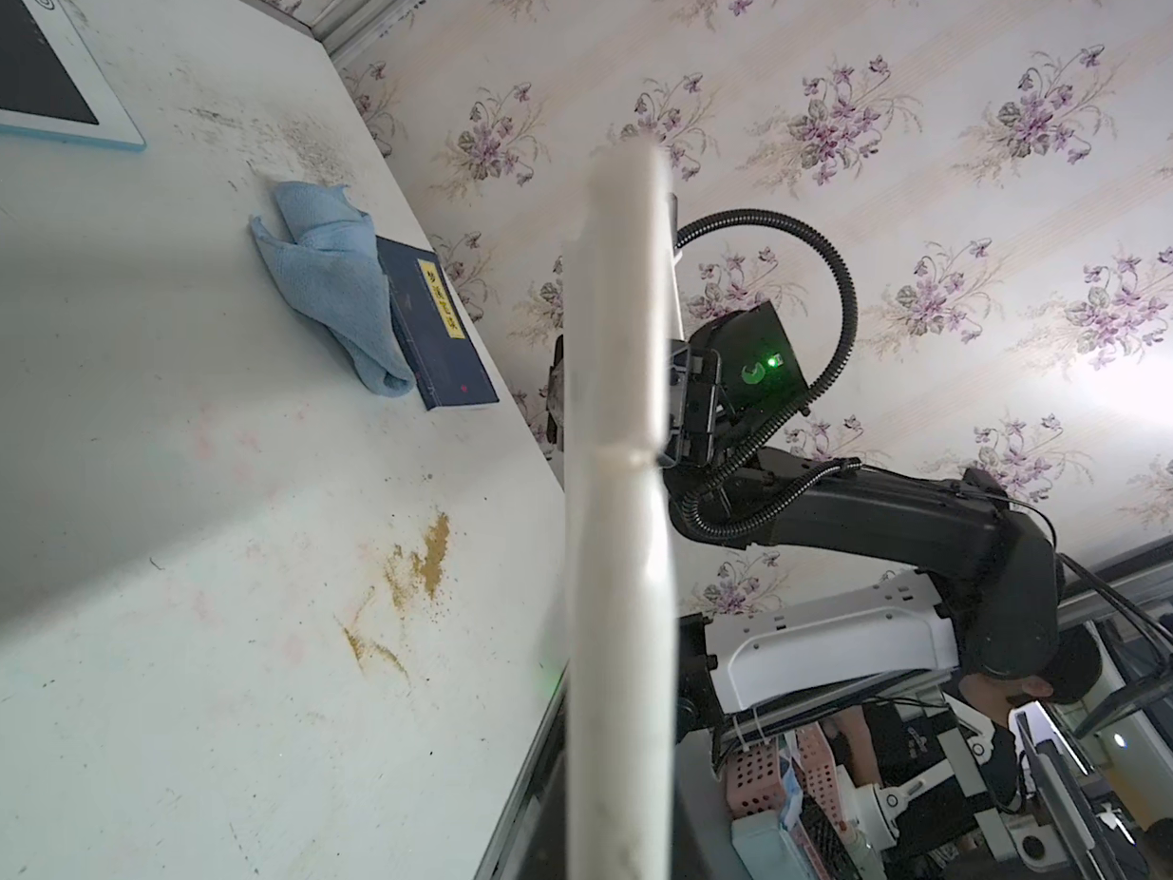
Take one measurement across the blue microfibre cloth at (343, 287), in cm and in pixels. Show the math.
True size: about 7.8 cm
Opposite edges: (292, 306), (384, 273)
Apparent size = sqrt((384 - 292)^2 + (306 - 273)^2) = 98 px
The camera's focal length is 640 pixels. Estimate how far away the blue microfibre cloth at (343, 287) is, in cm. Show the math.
Distance = focal length * true size / apparent size = 640 * 7.8 / 98 = 50.9 cm
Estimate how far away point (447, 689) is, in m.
0.473
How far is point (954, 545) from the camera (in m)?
0.474
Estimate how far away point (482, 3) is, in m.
0.807
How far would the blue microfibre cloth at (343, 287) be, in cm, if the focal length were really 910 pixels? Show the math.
Distance = focal length * true size / apparent size = 910 * 7.8 / 98 = 72.4 cm
